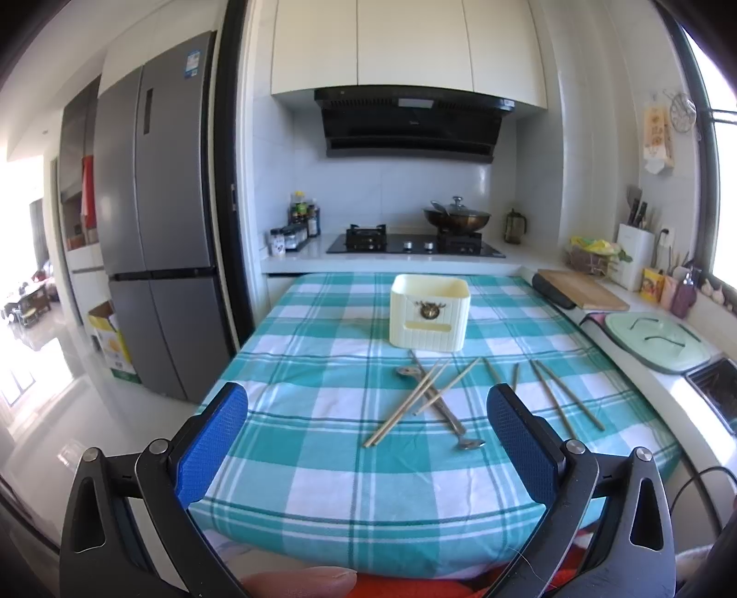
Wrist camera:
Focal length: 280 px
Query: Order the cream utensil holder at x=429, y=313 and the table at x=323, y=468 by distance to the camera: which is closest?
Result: The table is closest.
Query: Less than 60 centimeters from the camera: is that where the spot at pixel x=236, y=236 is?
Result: no
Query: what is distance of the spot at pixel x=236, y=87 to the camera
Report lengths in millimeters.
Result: I'd estimate 711 millimeters.
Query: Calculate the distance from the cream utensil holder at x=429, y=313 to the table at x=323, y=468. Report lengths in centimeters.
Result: That's roughly 34.9 centimeters.
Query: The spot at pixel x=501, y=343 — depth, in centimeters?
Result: 60.1 centimeters, roughly.
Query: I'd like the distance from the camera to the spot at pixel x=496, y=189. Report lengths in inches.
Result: Depth: 55.4 inches.
